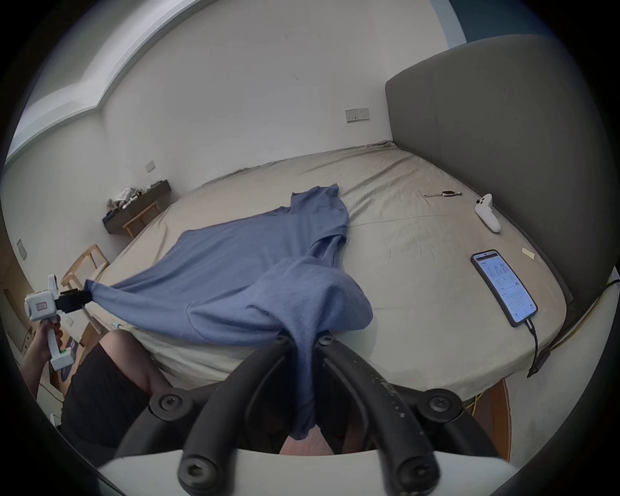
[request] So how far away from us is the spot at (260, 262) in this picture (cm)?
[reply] 35.5 centimeters.
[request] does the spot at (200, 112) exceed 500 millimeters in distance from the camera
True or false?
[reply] True.
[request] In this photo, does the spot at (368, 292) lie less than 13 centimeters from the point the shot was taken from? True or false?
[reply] False.
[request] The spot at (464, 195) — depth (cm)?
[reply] 42.7 centimeters.
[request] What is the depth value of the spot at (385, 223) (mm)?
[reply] 405 millimeters.
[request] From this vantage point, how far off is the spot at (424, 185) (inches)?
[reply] 20.5 inches.
